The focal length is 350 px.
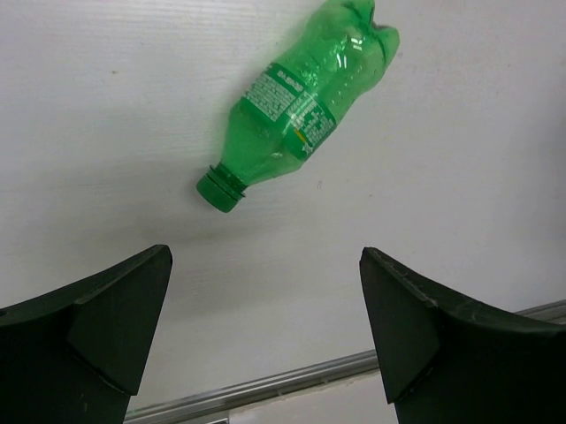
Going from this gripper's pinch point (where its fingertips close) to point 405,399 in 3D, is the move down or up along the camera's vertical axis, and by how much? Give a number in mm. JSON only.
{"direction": "down", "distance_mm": 36}

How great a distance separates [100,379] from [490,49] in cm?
36.0

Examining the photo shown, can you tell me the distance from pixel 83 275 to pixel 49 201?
0.061 metres

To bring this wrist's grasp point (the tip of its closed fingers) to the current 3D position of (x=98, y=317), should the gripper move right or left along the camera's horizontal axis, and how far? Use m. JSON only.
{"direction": "left", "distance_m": 0.043}

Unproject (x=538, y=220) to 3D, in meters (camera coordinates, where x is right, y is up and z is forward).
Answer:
(0.299, -0.006, 0.392)

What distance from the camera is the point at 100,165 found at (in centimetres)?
23.8

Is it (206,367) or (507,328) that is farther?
(206,367)

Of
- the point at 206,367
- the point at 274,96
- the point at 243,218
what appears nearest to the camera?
the point at 274,96

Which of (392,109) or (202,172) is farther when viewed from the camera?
(392,109)

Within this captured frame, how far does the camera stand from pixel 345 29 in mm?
207

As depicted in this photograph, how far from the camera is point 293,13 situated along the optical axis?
239 millimetres

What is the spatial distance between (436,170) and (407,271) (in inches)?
9.70

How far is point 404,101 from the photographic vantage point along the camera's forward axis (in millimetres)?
288

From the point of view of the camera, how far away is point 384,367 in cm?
11.8

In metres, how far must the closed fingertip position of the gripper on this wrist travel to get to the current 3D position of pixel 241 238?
0.143

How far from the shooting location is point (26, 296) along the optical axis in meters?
0.255

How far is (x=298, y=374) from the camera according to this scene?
0.370m

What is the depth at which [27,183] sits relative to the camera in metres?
0.229

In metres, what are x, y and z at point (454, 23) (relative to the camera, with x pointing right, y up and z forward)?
(0.143, 0.155, 0.276)

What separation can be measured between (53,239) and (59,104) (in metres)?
0.095

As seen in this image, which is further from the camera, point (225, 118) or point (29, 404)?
point (225, 118)

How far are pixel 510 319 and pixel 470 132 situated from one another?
29.7 cm

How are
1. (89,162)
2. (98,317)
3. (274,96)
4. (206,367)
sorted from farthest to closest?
1. (206,367)
2. (89,162)
3. (274,96)
4. (98,317)

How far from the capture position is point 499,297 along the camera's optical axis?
1.385 feet

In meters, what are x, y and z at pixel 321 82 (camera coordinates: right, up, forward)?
(0.027, 0.078, 0.204)

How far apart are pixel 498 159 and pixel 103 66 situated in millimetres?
355

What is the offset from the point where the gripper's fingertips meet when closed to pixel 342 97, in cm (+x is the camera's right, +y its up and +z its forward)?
(4.6, 8.9, 6.3)
